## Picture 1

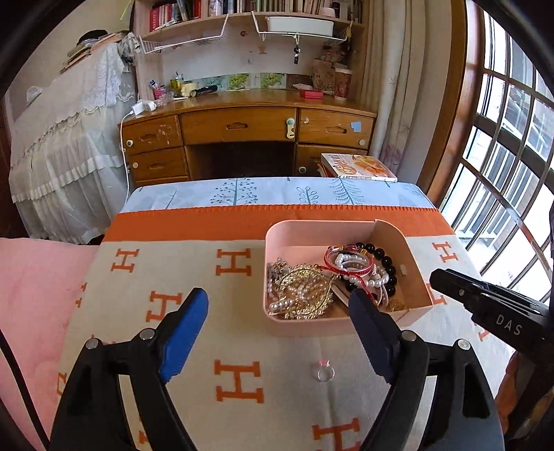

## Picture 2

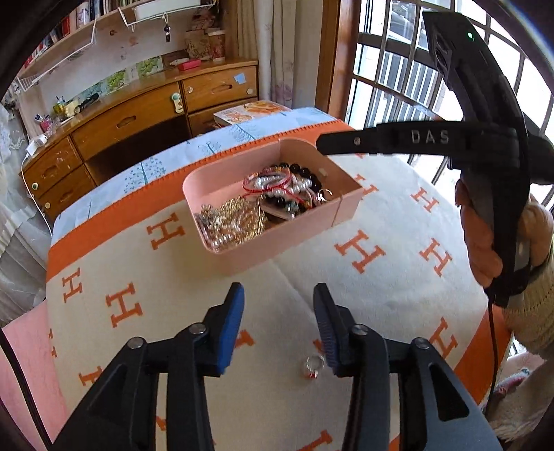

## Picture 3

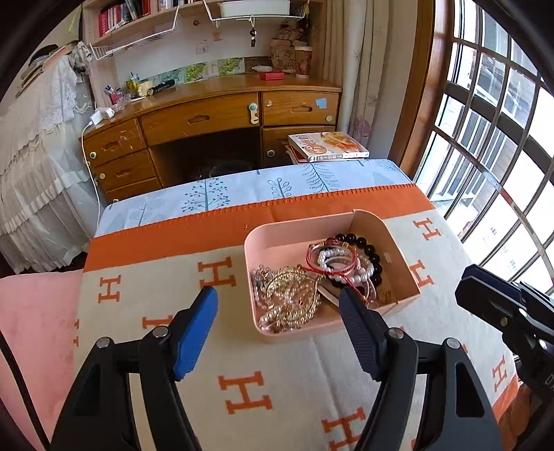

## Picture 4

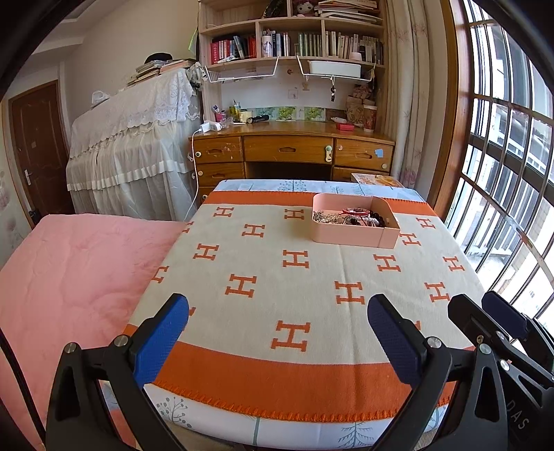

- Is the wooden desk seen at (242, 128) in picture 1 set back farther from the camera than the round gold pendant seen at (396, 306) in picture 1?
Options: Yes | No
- Yes
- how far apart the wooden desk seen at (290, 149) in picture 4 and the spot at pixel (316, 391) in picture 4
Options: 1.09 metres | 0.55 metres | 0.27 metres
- 1.09 metres
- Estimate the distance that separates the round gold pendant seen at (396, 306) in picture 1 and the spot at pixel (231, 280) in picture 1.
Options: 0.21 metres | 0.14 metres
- 0.21 metres
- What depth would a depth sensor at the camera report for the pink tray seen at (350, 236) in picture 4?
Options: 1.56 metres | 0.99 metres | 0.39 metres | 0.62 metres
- 0.39 metres
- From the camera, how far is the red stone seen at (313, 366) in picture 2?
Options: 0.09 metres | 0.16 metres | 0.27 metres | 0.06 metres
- 0.16 metres
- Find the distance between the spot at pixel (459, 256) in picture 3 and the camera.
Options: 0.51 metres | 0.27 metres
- 0.27 metres
